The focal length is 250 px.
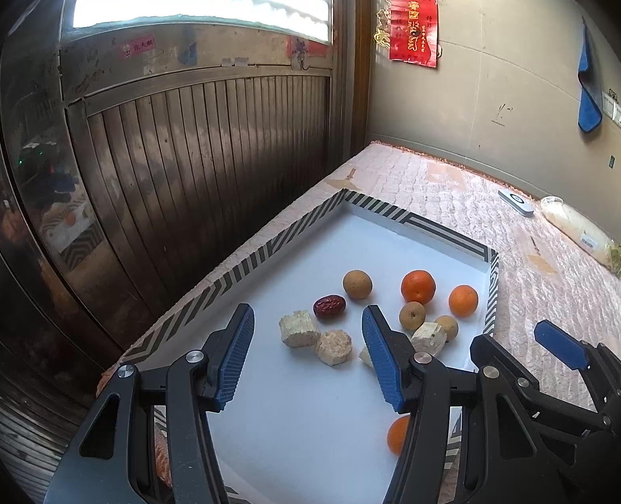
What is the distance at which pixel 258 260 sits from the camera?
234 mm

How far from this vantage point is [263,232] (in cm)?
31.7

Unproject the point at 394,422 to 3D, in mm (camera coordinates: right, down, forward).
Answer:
(62, 125, 141)

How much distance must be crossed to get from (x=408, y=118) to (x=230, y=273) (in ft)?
2.636

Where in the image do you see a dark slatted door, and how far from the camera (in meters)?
[211,159], 0.333 meters

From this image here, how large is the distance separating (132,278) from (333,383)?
27.1 centimetres

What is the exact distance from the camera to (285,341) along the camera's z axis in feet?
0.575

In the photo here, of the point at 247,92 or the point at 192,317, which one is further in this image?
the point at 247,92

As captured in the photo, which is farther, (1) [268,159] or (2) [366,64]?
(2) [366,64]

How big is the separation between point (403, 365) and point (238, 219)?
41.8 cm

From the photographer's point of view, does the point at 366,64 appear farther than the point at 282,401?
Yes

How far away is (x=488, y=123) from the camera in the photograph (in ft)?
1.870

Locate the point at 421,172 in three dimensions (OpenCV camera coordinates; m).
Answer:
(0.249, -0.179, 0.493)

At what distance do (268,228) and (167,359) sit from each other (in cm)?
20.7

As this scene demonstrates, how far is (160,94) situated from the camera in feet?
0.684

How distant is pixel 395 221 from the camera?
0.305 metres

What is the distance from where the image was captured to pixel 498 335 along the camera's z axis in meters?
0.190

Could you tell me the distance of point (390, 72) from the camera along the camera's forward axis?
2.081ft
